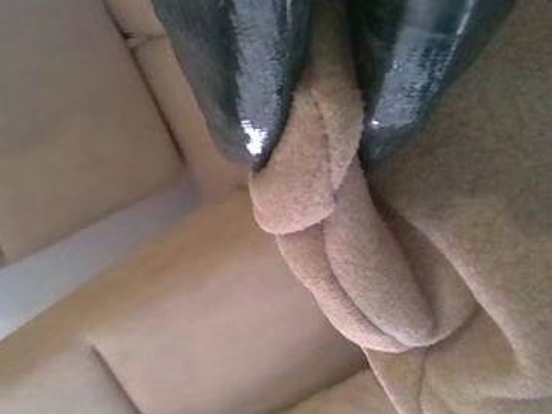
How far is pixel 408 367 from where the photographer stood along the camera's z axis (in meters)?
0.132

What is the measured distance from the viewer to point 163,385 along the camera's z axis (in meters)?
0.855

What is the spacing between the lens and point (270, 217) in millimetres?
87

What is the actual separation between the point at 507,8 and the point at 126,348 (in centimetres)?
84.2

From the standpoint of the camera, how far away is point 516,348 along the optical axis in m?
0.111

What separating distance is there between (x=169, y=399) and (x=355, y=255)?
0.822 meters

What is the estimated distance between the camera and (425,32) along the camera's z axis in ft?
0.212

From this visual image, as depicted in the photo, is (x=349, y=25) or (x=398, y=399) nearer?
(x=349, y=25)

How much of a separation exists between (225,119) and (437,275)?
0.055 metres

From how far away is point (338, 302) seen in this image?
0.098 metres

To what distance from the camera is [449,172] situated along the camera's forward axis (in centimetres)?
10.3

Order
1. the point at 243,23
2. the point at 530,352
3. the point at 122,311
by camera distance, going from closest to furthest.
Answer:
the point at 243,23, the point at 530,352, the point at 122,311

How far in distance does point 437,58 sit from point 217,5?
24mm

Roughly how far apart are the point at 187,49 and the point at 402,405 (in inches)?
4.16

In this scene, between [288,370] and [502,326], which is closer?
[502,326]

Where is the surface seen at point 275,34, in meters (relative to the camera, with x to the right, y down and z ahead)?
(0.000, -0.018, 0.064)

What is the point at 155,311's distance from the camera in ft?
2.902

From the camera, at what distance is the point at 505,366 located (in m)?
0.114

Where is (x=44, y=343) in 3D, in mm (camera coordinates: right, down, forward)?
(-321, 189, 840)

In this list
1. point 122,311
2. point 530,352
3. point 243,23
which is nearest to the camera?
point 243,23

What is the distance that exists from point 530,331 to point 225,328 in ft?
2.783

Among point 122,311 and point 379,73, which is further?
point 122,311

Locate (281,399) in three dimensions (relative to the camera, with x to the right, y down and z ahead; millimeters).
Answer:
(8, 316, 1016)
